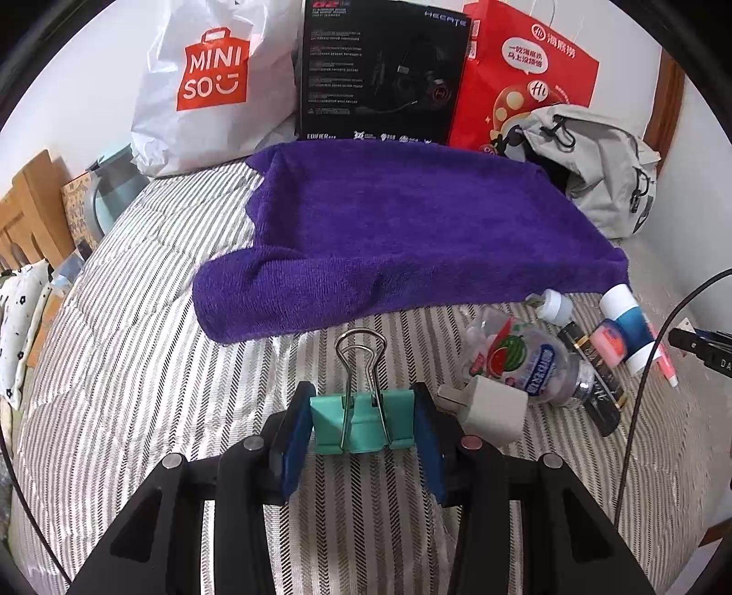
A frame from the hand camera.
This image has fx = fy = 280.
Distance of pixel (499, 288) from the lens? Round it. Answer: Pixel (499, 288) lies at roughly 0.17 meters from the camera.
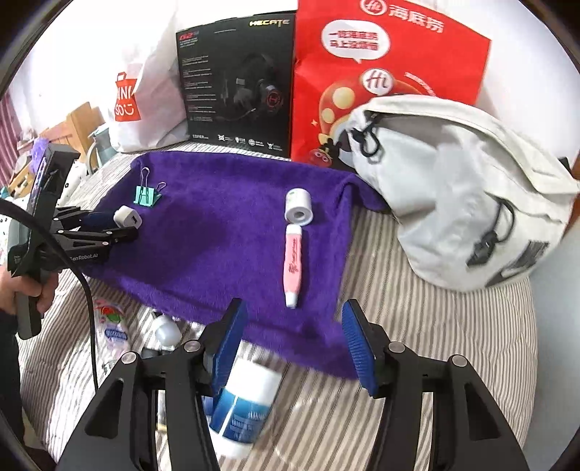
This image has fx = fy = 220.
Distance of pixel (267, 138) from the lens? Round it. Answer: Pixel (267, 138) lies at roughly 0.32 meters from the camera.
